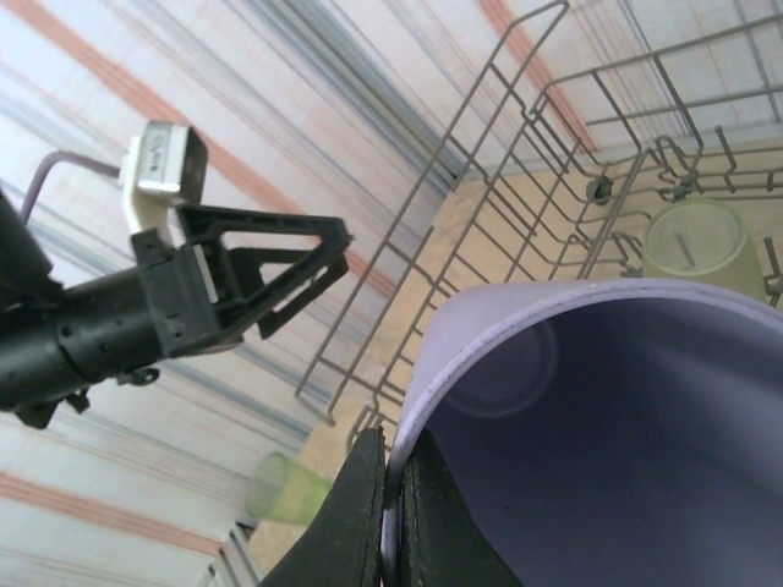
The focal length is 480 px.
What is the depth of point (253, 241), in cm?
76.5
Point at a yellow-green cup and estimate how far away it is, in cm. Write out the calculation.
Pixel: (286, 494)
Endpoints: (271, 520), (299, 465)
Size in pixels = √((299 - 271)² + (520 - 465)²) = 62 px
True size ≈ 7.5 cm
Depth = focal length × true size / size in pixels = 480 × 7.5 / 62 = 58.1 cm
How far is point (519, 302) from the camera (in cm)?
8.5
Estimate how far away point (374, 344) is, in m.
0.793
